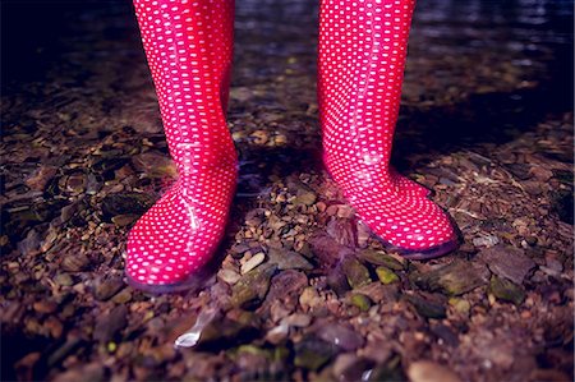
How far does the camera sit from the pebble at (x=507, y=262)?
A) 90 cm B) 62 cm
A

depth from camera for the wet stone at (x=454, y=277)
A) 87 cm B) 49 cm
A

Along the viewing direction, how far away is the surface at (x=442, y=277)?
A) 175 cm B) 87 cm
B

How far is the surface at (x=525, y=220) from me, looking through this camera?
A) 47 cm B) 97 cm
B

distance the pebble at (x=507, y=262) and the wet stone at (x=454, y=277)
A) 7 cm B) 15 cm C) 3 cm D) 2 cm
A

